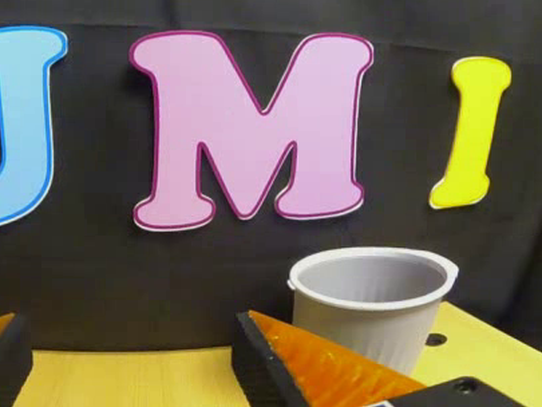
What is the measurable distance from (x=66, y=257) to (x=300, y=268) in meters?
0.304

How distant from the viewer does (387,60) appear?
0.569 m

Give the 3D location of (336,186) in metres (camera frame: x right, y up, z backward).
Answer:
(0.093, 0.024, -0.603)

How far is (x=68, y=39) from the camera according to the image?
397mm

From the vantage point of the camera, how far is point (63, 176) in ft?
1.511

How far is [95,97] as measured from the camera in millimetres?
437

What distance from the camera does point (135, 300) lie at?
577 millimetres

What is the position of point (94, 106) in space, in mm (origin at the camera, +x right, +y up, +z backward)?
(-198, 124, -441)

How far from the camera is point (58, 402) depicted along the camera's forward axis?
51.4 cm

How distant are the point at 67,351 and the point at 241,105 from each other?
538mm

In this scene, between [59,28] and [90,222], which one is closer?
[59,28]

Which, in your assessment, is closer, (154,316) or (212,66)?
(212,66)

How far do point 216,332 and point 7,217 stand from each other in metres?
0.378

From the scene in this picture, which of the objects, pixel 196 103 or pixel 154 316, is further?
pixel 154 316

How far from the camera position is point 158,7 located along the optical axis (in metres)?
0.423

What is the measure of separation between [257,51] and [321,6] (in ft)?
0.392

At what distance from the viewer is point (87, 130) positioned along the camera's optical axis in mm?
450

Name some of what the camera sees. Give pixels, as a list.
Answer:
- white ribbed garbage bin [371,299]
